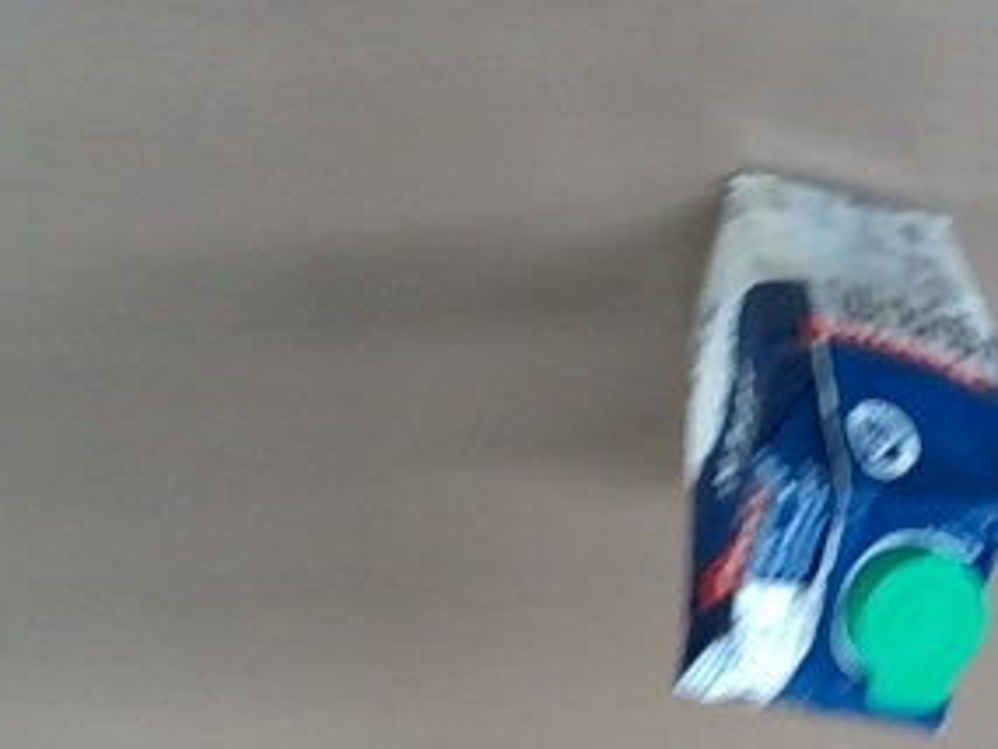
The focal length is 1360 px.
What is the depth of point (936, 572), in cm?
29.5
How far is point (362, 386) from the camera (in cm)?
50.0
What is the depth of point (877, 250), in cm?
41.4
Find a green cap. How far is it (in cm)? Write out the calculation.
Position in the image: (912, 614)
Opposite edges: (845, 630), (982, 630)
Span in the image = 982 − 845 = 137 px
Physical span ≈ 3.0 cm
Distance = focal length × physical span ÷ span in the image = 1360 × 3.0 ÷ 137 = 29.8 cm
